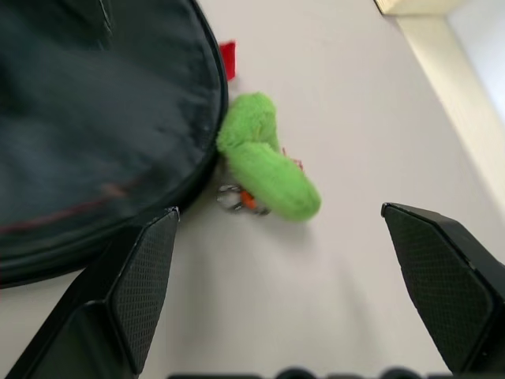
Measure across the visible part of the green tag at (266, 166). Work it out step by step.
True size: about 6.9 cm
Edge pixels: (233, 101), (293, 220)
Apparent size = sqrt((293 - 233)^2 + (220 - 101)^2) = 133 px
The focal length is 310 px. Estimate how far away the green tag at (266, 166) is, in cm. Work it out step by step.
Depth = focal length * true size / apparent size = 310 * 6.9 / 133 = 16.1 cm
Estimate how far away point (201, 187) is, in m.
0.157
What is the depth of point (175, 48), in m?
0.166
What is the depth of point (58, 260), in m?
0.106
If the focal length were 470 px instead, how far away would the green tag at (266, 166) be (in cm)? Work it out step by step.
Depth = focal length * true size / apparent size = 470 * 6.9 / 133 = 24.4 cm
